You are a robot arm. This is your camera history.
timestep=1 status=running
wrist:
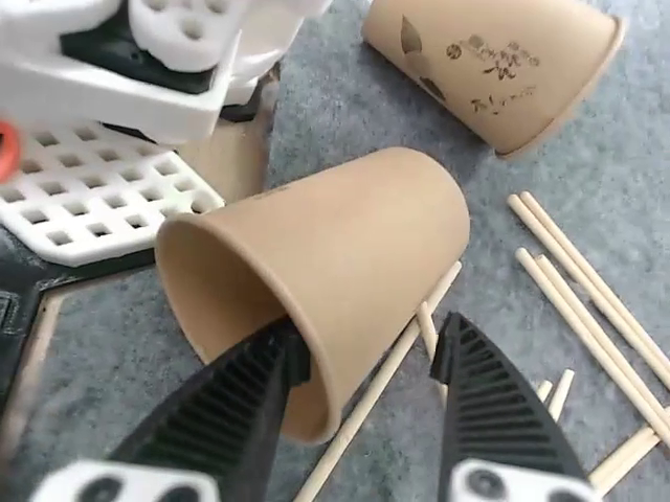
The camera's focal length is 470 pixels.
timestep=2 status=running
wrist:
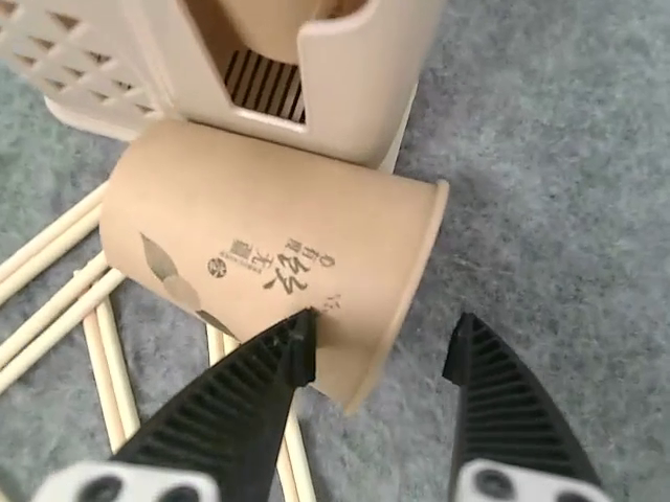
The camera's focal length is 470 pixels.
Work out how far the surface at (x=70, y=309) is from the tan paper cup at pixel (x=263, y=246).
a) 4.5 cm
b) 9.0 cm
b
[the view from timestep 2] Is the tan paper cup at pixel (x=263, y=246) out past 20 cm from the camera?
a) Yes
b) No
b
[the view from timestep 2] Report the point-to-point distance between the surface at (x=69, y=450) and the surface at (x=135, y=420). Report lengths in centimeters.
2.6 cm
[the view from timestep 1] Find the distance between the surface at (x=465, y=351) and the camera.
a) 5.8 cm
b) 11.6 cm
b
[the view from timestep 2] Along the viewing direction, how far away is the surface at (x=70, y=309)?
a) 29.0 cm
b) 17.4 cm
b
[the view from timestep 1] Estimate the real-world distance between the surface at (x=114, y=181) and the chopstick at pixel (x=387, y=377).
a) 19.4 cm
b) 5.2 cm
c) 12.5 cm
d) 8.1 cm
c
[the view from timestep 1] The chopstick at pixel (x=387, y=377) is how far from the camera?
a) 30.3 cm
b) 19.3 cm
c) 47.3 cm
b
